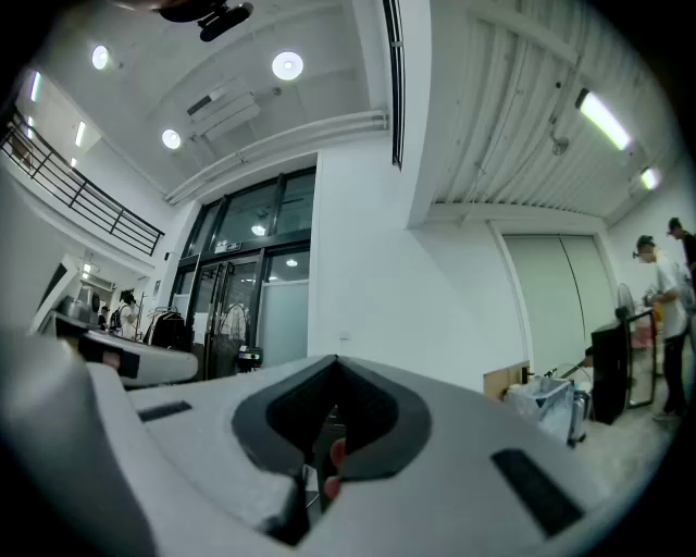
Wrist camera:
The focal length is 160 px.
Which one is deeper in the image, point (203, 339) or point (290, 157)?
point (290, 157)
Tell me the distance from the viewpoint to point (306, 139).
roughly 263 centimetres
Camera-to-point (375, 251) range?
roughly 179 centimetres
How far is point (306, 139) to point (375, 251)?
roughly 279 centimetres
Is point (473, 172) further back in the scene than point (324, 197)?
nope
